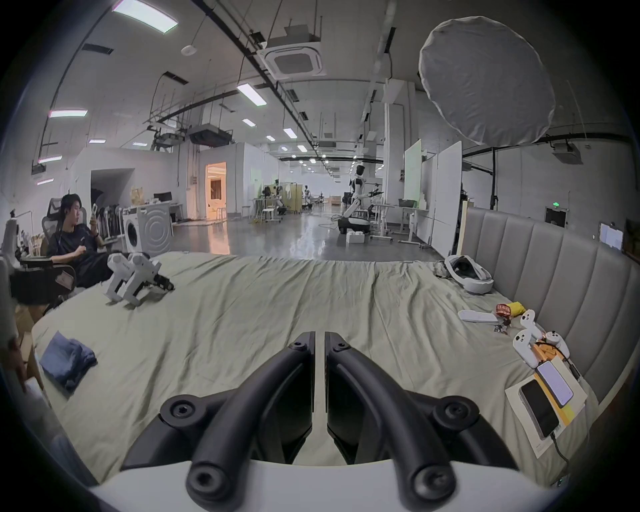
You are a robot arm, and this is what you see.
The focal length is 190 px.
The distance from the camera to the surface at (430, 172) is 10.1 ft.
Along the camera's viewing axis, the surface at (358, 207) is 13.5 ft out.
The surface at (257, 199) and the surface at (369, 158) sit about 14.3 ft from each other.
The depth of the surface at (257, 199) is 19.8 ft.
The camera sees the surface at (418, 205) at a depth of 10.8 ft.
Measured from the camera, the surface at (369, 158) is 21.0 ft away.
Comparing how far the surface at (180, 384) and the surface at (257, 389) are from the camera, the nearer is the surface at (257, 389).
